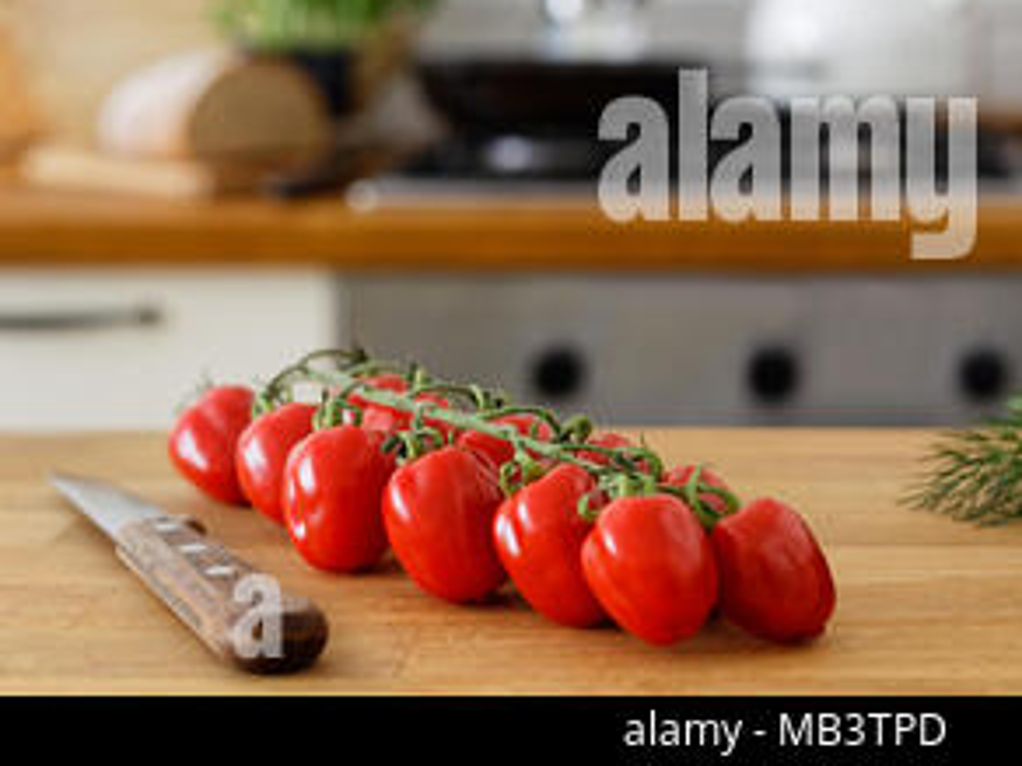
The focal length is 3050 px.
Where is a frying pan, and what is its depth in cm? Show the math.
Location: (540, 92)
Endpoints: (428, 96), (705, 64)
Size in pixels = √((705 − 428)² + (96 − 64)²) = 279 px
Physical size ≈ 19.8 cm
Distance from the camera = focal length × physical size ÷ size in pixels = 3050 × 19.8 ÷ 279 = 216.5 cm
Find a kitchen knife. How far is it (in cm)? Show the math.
Location: (204, 582)
Endpoints: (54, 473), (313, 659)
Size in pixels = √((313 − 54)² + (659 − 473)²) = 319 px
Physical size ≈ 13.4 cm
Distance from the camera = focal length × physical size ÷ size in pixels = 3050 × 13.4 ÷ 319 = 128.1 cm
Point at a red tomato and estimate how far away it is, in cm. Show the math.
Location: (551, 547)
Endpoints: (544, 477), (558, 620)
Size in pixels = √((558 − 544)² + (620 − 477)²) = 144 px
Physical size ≈ 6.0 cm
Distance from the camera = focal length × physical size ÷ size in pixels = 3050 × 6.0 ÷ 144 = 127.1 cm
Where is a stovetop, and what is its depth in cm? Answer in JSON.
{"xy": [582, 166], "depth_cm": 211.8}
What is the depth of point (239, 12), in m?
2.279
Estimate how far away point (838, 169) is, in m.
2.103
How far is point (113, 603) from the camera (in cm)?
131.9
